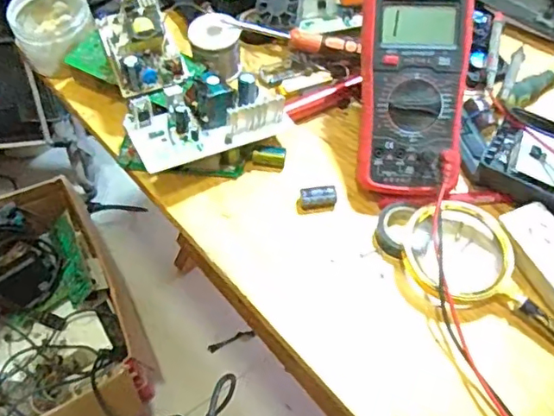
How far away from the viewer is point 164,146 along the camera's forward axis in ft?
1.666

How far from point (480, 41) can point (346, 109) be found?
0.565 ft

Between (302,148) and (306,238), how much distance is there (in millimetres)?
93

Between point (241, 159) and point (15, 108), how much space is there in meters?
0.541

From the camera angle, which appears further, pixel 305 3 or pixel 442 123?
pixel 305 3

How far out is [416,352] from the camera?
1.491ft

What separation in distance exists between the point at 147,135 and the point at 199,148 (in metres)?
0.051

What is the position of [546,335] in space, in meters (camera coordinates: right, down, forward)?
(0.211, 0.100, 0.449)

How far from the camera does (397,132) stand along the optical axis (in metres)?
0.491

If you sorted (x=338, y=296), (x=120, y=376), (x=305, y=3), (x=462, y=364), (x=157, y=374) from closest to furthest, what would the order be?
(x=462, y=364) < (x=338, y=296) < (x=305, y=3) < (x=120, y=376) < (x=157, y=374)

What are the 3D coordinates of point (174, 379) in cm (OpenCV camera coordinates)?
(-18.2, 30.3, 98.2)

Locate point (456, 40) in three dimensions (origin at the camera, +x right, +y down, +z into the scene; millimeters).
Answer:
(152, -143, 483)

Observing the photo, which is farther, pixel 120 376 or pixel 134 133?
pixel 120 376

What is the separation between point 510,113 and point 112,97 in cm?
39.8

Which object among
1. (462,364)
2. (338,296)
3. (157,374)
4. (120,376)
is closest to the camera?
(462,364)

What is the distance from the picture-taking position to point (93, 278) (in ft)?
3.114

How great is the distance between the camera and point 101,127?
0.578m

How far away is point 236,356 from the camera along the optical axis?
99.6cm

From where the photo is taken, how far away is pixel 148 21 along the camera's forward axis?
0.552m

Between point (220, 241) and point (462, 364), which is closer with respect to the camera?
point (462, 364)

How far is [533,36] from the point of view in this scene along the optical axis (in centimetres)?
62.7

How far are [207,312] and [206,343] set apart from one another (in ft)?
0.183

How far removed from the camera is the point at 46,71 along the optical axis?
0.596m
